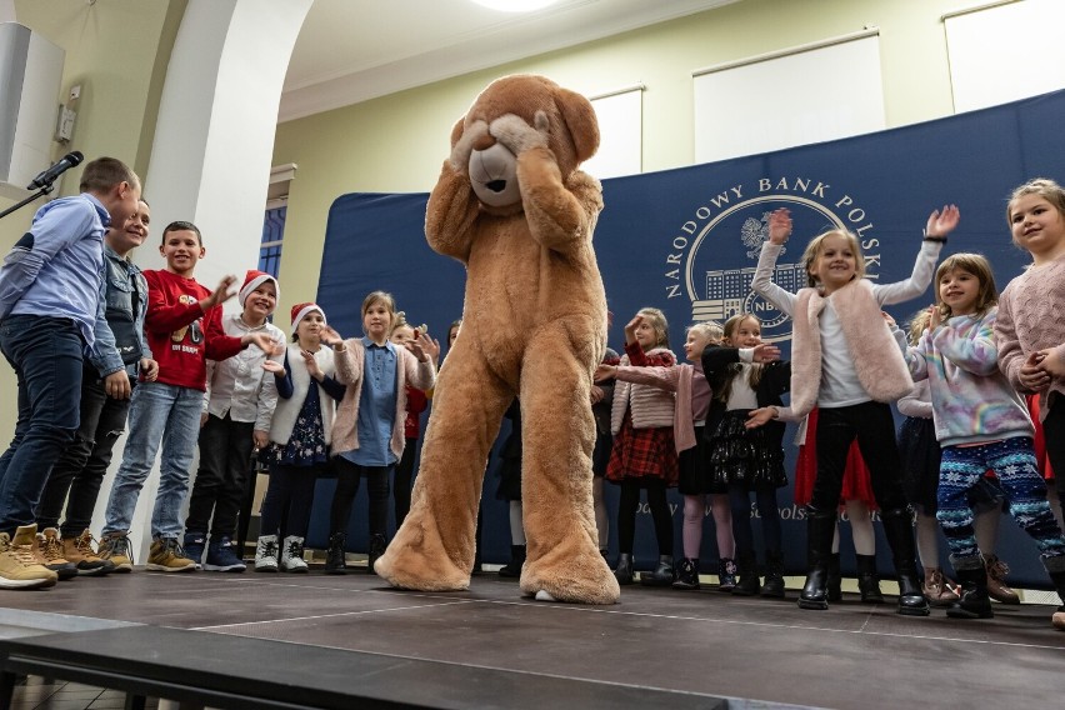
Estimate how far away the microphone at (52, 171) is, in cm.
247.1
